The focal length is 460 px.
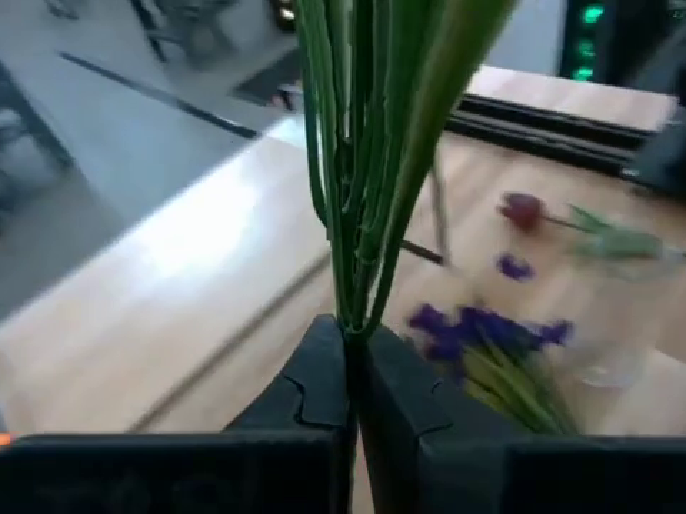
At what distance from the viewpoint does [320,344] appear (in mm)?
89

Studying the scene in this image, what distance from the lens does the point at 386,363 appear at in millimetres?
83

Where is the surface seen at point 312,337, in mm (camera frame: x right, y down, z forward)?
(-6, 16, 92)

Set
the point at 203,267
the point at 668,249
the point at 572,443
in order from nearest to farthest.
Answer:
the point at 572,443 < the point at 203,267 < the point at 668,249

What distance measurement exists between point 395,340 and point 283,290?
0.267m

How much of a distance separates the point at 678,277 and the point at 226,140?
7.752ft

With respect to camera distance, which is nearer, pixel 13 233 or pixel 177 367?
pixel 177 367

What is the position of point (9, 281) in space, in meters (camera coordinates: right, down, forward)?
(-1.581, 0.119, 2.068)

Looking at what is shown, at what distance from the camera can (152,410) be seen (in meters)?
0.304

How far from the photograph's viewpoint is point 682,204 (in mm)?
524

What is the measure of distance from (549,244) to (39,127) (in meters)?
3.006

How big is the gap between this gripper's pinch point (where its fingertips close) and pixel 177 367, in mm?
252

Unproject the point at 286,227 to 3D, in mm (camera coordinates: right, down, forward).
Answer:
(-50, -26, 405)

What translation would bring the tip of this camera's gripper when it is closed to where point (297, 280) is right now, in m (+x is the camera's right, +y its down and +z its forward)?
(-0.038, -0.002, 0.251)

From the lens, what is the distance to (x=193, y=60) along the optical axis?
3372 millimetres

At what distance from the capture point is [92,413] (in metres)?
0.310

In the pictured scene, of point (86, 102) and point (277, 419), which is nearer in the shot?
point (277, 419)

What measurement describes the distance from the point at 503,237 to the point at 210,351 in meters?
0.365

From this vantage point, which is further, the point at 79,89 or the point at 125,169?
the point at 79,89

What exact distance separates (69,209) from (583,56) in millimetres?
2510

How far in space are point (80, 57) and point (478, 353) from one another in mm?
4775

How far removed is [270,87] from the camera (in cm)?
281.4

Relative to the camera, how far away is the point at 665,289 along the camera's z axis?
45.9cm

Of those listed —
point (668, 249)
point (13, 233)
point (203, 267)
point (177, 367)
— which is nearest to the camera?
point (177, 367)

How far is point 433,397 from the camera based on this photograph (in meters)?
0.069

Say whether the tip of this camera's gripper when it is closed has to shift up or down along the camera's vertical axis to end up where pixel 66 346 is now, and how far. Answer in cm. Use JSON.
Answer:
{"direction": "down", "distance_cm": 5.2}

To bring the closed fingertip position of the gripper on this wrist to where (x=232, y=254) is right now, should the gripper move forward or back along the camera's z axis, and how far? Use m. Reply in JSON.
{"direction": "forward", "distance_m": 0.284}
